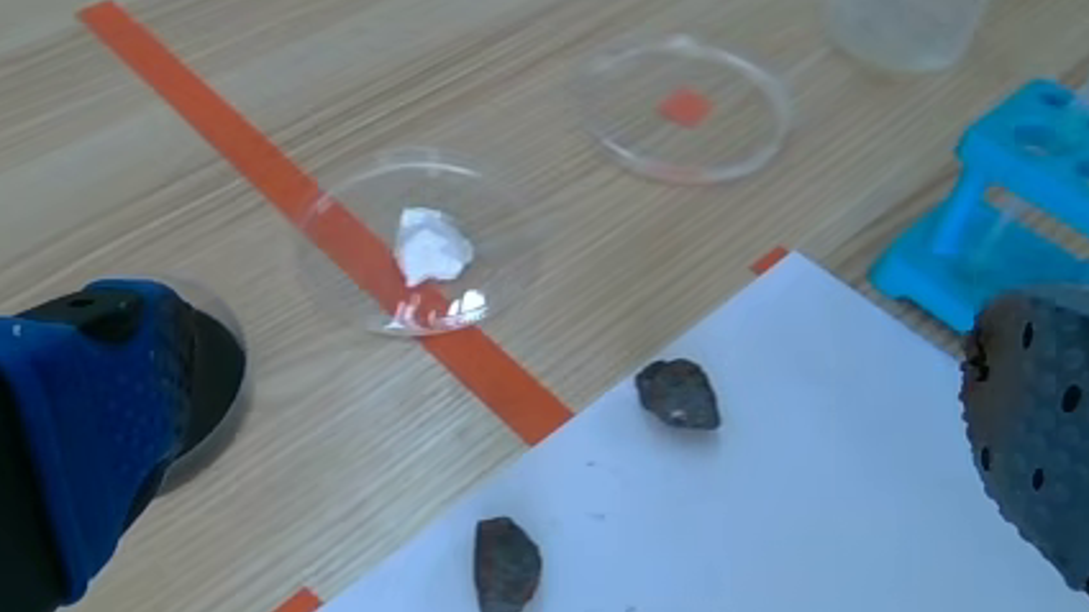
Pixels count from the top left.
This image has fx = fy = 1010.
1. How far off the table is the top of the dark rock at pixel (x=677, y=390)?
Roughly 20mm.
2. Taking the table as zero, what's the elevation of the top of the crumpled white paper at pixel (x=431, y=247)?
Roughly 18mm.
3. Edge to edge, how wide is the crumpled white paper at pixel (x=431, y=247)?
Roughly 29mm.
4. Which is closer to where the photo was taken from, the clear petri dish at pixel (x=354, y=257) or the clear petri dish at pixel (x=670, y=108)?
The clear petri dish at pixel (x=354, y=257).
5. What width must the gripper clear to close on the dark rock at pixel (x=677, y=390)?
Roughly 24mm.
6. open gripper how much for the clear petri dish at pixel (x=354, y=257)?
Roughly 89mm.
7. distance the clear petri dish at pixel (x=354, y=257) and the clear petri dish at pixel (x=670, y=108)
Roughly 161mm.
